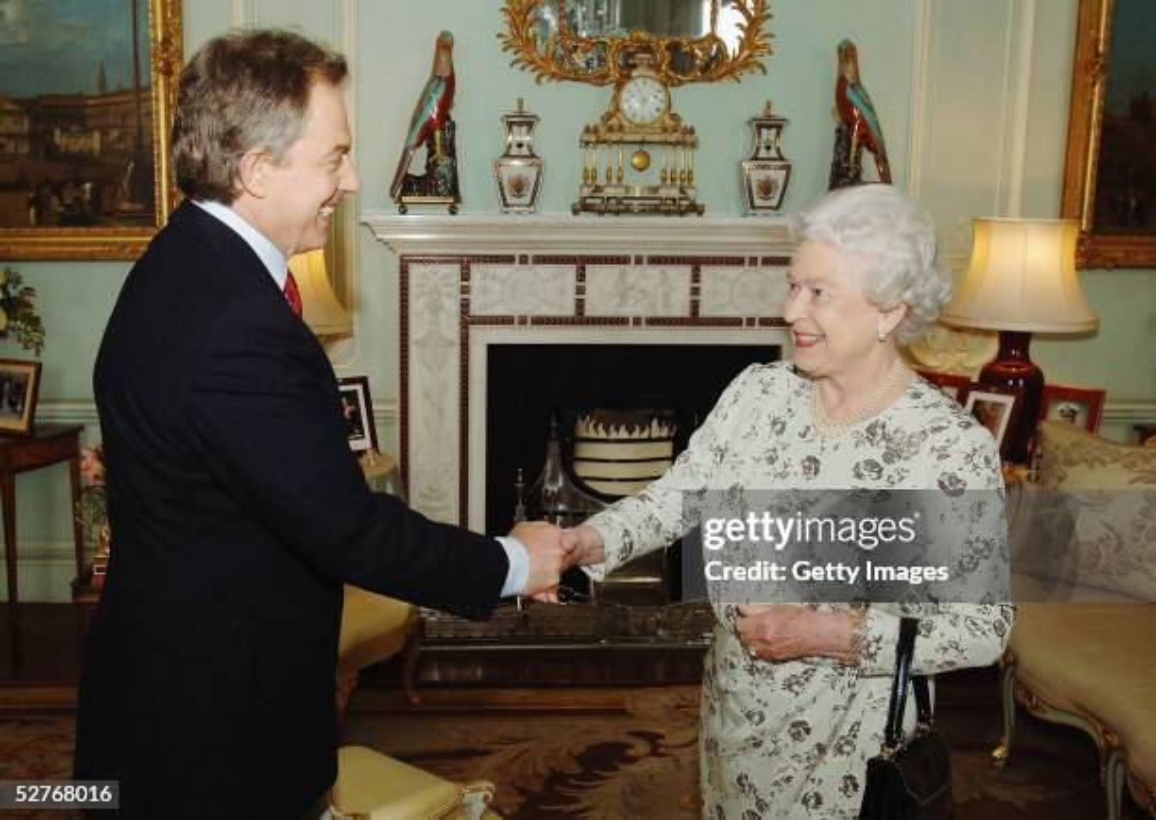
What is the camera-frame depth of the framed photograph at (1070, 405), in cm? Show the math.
Edges: (1043, 404), (1103, 411)
True size across the view ≈ 23.8 cm
Apparent size = √((1103 - 1043)² + (411 - 404)²) = 60 px
Focal length ≈ 1160 px
Distance from the camera = focal length · true size / apparent size = 1160 · 23.8 / 60 = 460.1 cm
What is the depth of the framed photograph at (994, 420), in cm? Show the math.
Edges: (1014, 394), (1000, 454)
True size across the view ≈ 22.9 cm
Apparent size = √((1014 - 1000)² + (454 - 394)²) = 62 px
Distance from the camera = focal length · true size / apparent size = 1160 · 22.9 / 62 = 428.5 cm
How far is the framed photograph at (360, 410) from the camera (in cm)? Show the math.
Edges: (352, 376), (365, 452)
True size across the view ≈ 31.6 cm
Apparent size = √((365 - 352)² + (452 - 376)²) = 77 px
Distance from the camera = focal length · true size / apparent size = 1160 · 31.6 / 77 = 476.1 cm
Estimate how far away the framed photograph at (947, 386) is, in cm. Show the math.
Edges: (917, 373), (969, 389)
True size across the view ≈ 21.5 cm
Apparent size = √((969 - 917)² + (389 - 373)²) = 54 px
Distance from the camera = focal length · true size / apparent size = 1160 · 21.5 / 54 = 461.9 cm
